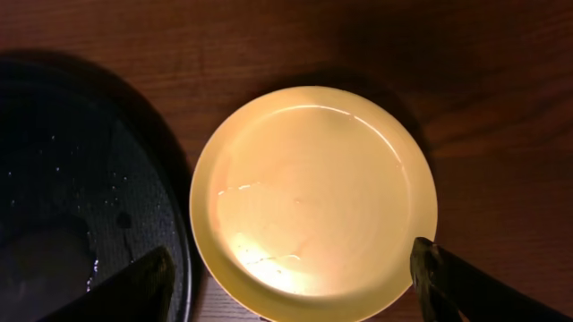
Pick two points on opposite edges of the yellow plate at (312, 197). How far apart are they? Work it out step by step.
Physical size ≈ 18.8 cm
Edge pixels: (190, 204), (436, 204)
Apparent size = 436 − 190 = 246 px
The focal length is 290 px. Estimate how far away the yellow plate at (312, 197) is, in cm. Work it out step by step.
Depth = focal length × physical size / apparent size = 290 × 18.8 / 246 = 22.2 cm
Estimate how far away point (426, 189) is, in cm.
21.5
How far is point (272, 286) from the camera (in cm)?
24.7
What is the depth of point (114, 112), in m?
0.252
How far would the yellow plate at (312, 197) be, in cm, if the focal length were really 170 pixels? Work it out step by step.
Depth = focal length × physical size / apparent size = 170 × 18.8 / 246 = 13.0 cm
